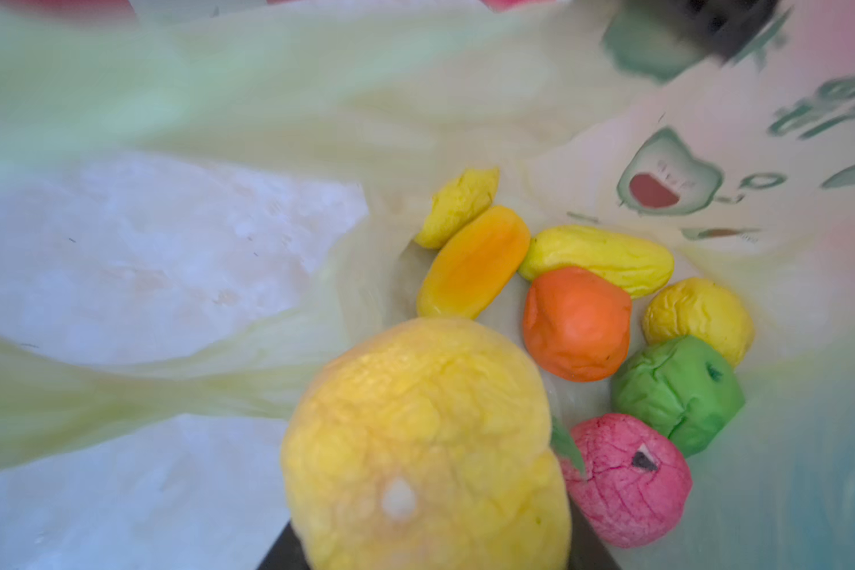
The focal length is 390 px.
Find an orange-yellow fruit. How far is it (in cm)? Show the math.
Pixel: (575, 322)
Edges: (566, 378), (587, 271)
Span in pixels = sqrt((587 - 566)^2 + (378 - 271)^2) = 109 px
Real span ≈ 7.3 cm
Depth = focal length * real span / span in pixels = 390 * 7.3 / 109 = 26.1 cm
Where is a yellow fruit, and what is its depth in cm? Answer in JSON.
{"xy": [426, 490], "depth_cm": 6.1}
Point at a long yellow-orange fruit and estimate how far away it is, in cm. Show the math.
Pixel: (476, 263)
Edges: (444, 245), (500, 291)
Span in pixels = sqrt((500 - 444)^2 + (291 - 245)^2) = 72 px
Real span ≈ 5.1 cm
Depth = focal length * real span / span in pixels = 390 * 5.1 / 72 = 27.6 cm
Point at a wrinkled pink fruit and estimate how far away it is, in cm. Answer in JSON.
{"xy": [632, 490], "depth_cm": 21.1}
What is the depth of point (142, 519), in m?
0.202
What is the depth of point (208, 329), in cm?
25.8
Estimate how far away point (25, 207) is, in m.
0.268
